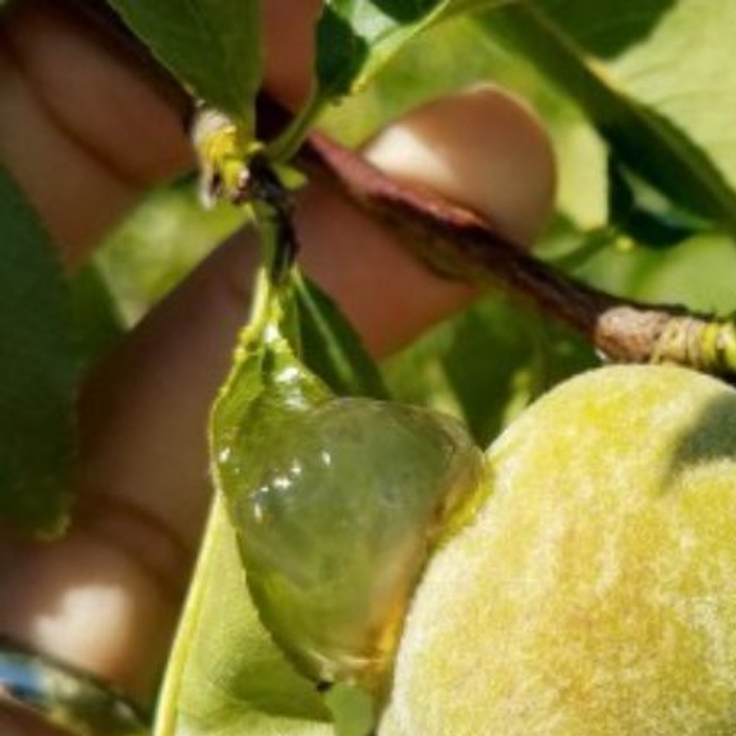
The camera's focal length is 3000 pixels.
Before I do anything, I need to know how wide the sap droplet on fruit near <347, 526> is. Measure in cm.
around 1.9 cm

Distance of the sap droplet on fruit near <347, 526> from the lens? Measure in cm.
around 26.7 cm

